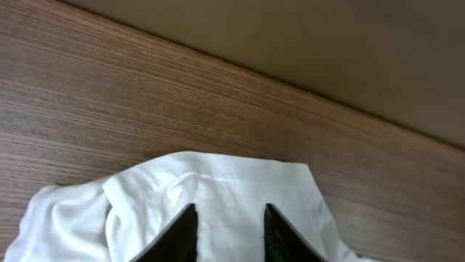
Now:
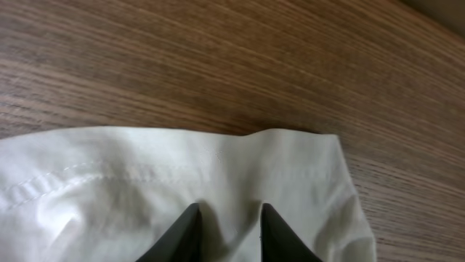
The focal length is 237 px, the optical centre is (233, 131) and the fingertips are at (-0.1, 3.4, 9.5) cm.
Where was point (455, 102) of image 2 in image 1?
[364, 153]
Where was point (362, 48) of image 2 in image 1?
[302, 128]
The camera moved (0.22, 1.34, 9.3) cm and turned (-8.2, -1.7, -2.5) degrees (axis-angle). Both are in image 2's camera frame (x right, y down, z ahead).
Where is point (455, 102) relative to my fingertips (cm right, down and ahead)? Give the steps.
Match in image 1: (364, 153)
Lens distortion: small
Without the rotation = (364, 153) rotated by (8.2, 1.7, 2.5) degrees = (372, 125)
Parallax in x = 372 - 455 = -83 px
Pixels from centre = 372 - 233 = 139 px
Depth = (focal length * move right - pixels from centre * move ahead) / parallax = (237 * 0.22 - 139 * 9.3) / (-83) = (52.14 - 1292.7) / (-83) = -1240.56 / (-83) = 14.9 cm
Right of the camera ~ 14.2 cm
Down from the camera ~ -1.9 cm
Offset = (right, down, depth) - fingertips = (14.2, -1.9, 14.9) - (-0.1, 3.4, 9.5) = (14.3, -5.3, 5.4) cm
Between the fingers? no
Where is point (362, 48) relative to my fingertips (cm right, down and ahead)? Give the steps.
Match in image 1: (302, 128)
Lens distortion: small
Without the rotation = (302, 128) rotated by (8.2, 1.7, 2.5) degrees = (311, 97)
Parallax in x = 311 - 362 = -51 px
Pixels from centre = 311 - 233 = 78 px
Depth = (focal length * move right - pixels from centre * move ahead) / parallax = (237 * 0.22 - 78 * 9.3) / (-51) = (52.14 - 725.4) / (-51) = -673.26 / (-51) = 13.2 cm
Right of the camera = (x - centre x) * depth / focal length = (362 - 233) * 13.2 / 237 = 7.2 cm
Down from the camera = (y - centre y) * depth / focal length = (48 - 131) * 13.2 / 237 = -4.6 cm
Offset = (right, down, depth) - fingertips = (7.2, -4.6, 13.2) - (-0.1, 3.4, 9.5) = (7.3, -8.0, 3.7) cm
Between the fingers? no
